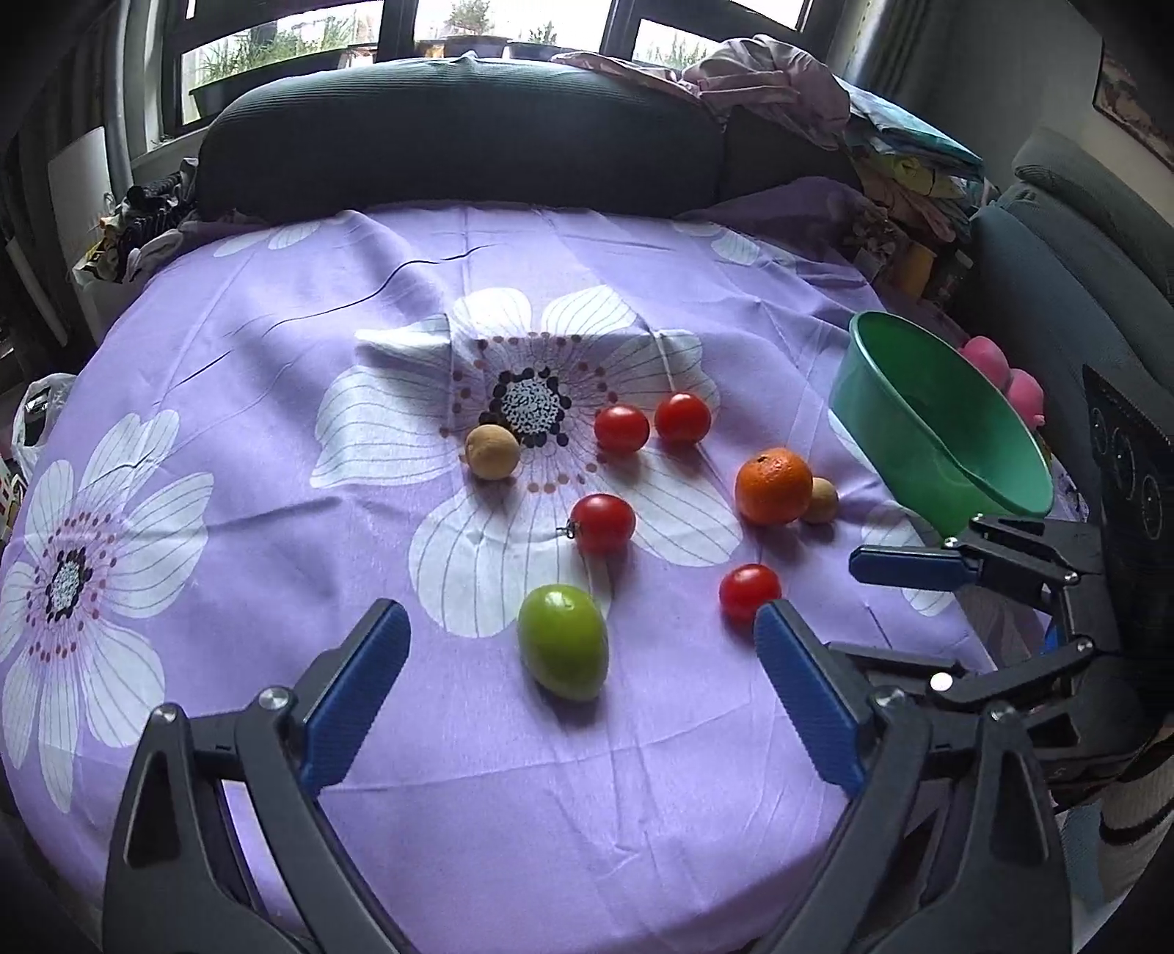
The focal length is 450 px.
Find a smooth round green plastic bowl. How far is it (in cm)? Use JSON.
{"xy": [939, 422], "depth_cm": 32.4}
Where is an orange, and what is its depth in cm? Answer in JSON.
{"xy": [772, 488], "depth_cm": 21.1}
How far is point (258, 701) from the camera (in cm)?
6.2
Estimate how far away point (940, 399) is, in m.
0.321
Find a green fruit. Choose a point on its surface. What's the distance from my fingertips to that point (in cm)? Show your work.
Where the fingertips would meet: at (588, 597), depth ≈ 13.1 cm
Green fruit: at (560, 624), depth ≈ 15.2 cm
Ahead = object depth − fingertip depth = 15.2 − 13.1 = 2.1 cm
Right of the fingertips ≈ -1.0 cm
Down from the fingertips ≈ 1.5 cm
Distance = √(ahead² + right² + down²) = √(2.1² + (-1.0)² + 1.5²) = 2.8 cm
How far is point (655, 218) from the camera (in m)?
0.523
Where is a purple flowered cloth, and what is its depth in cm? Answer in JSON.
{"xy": [250, 468], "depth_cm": 18.6}
